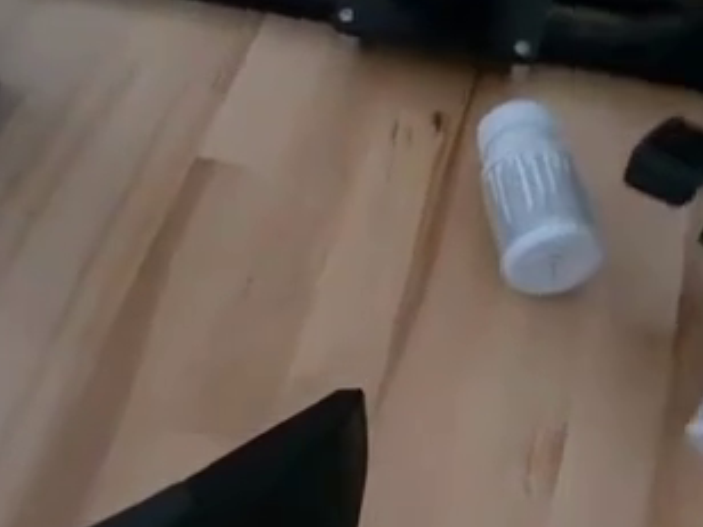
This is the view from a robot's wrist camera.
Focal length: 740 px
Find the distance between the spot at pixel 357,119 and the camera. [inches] It's about 17.8 in away.
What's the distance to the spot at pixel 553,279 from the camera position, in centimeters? Its depth is about 35.8 cm.
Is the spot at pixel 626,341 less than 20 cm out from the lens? no
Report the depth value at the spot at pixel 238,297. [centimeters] The depth is 40.1 cm.
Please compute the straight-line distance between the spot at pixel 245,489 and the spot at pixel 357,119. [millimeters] That's roughly 393 mm.
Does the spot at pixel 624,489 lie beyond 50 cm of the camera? no
